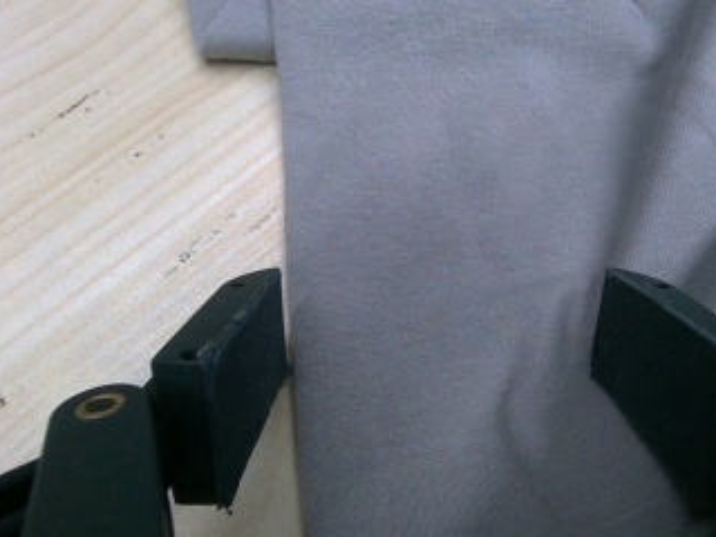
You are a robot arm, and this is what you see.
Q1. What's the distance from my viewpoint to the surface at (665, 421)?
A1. 2.8 inches

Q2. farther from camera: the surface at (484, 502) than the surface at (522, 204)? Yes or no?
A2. no

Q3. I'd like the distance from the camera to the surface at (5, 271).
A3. 4.7 inches

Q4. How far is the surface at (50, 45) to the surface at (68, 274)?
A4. 3.0 inches

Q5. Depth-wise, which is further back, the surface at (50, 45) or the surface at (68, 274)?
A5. the surface at (50, 45)

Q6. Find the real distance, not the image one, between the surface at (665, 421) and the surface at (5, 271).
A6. 5.6 inches

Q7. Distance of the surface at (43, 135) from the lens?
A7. 5.3 inches

